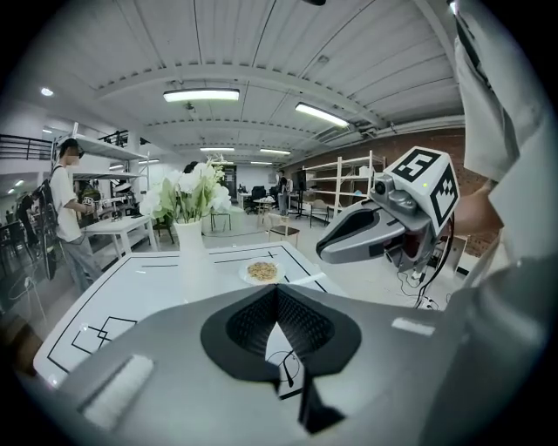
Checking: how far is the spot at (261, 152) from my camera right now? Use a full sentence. In this image, the depth of the spot at (261, 152) is roughly 182.1 in.
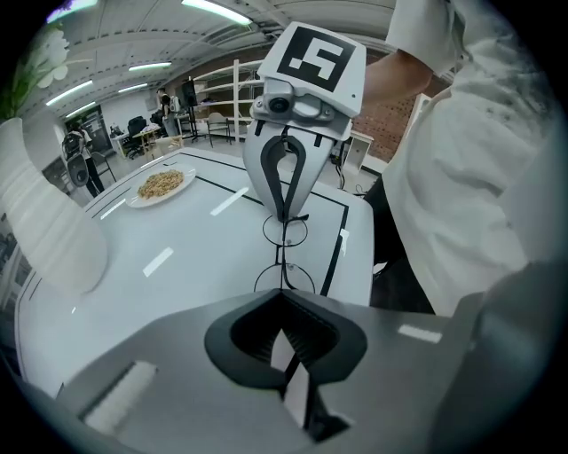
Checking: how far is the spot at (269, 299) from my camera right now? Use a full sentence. In this image, the depth of the spot at (269, 299) is roughly 3.7 in.
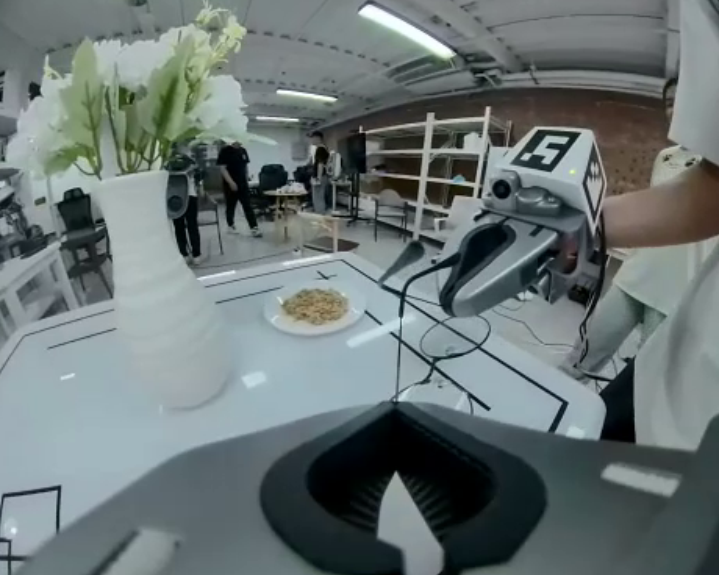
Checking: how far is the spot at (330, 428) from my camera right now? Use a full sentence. In this image, the depth of the spot at (330, 428) is roughly 3.2 in.
